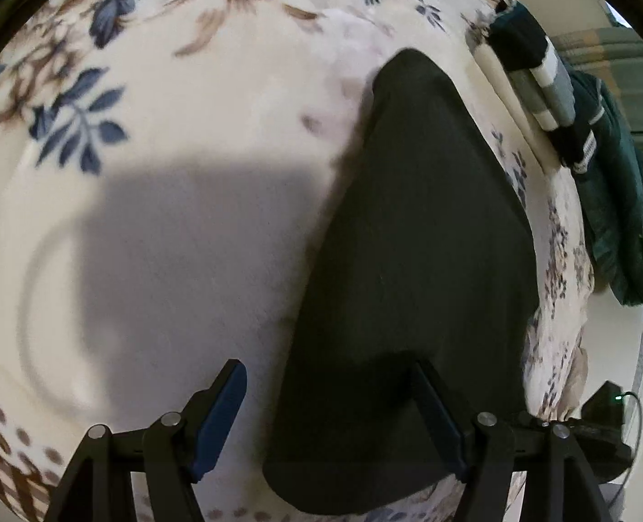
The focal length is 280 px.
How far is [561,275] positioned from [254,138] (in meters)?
0.610

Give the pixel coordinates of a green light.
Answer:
(619, 398)

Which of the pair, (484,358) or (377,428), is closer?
(377,428)

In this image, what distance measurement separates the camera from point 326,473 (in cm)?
11.3

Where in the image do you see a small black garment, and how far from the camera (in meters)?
(415, 261), 0.139 meters

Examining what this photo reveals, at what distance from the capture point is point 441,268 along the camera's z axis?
14.8 centimetres

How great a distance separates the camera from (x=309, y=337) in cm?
12.3

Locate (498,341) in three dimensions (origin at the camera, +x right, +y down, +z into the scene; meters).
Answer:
(0.143, 0.061, 0.184)

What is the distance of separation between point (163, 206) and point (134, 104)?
0.190 ft

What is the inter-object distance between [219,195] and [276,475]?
0.145 metres

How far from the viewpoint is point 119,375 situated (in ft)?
0.309

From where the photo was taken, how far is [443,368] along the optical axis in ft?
0.482

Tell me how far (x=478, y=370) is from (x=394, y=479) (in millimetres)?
99

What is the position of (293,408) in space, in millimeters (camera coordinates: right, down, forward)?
(-14, 70, 119)

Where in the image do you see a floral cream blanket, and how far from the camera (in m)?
(188, 115), 0.111 m

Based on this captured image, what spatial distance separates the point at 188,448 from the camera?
0.186ft

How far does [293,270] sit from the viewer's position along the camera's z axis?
0.451 feet

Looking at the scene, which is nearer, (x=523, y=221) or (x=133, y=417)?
(x=133, y=417)

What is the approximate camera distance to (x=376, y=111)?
6.03 inches
